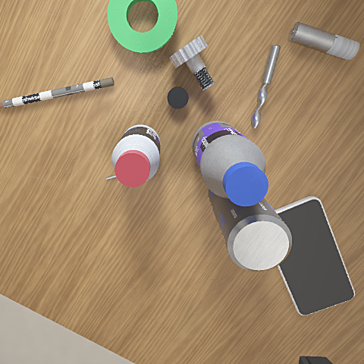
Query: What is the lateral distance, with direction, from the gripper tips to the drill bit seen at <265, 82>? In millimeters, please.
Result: right by 121 millimeters
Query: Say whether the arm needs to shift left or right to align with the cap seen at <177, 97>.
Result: right
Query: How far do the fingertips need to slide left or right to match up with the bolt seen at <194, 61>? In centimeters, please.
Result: right by 4.4 centimeters
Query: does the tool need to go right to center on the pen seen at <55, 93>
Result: no
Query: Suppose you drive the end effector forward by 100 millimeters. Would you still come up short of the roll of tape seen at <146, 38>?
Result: yes
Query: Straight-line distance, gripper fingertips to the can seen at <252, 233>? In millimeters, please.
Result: ~184 millimeters
